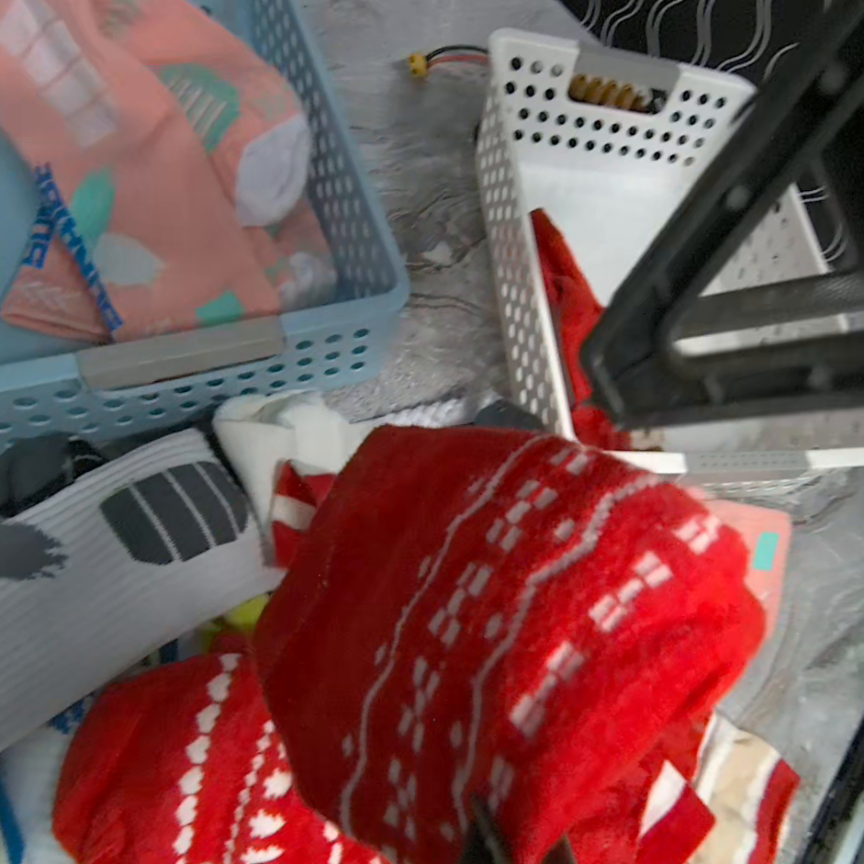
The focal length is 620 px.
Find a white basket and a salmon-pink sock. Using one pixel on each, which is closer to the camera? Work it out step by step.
White basket: pixel (600, 165), depth ≈ 48.8 cm
Salmon-pink sock: pixel (72, 96), depth ≈ 30.3 cm
Comparison: 30.3 < 48.8
Closer to the camera: salmon-pink sock
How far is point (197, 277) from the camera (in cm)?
30.0
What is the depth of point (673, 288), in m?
0.089
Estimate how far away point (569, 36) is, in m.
0.556
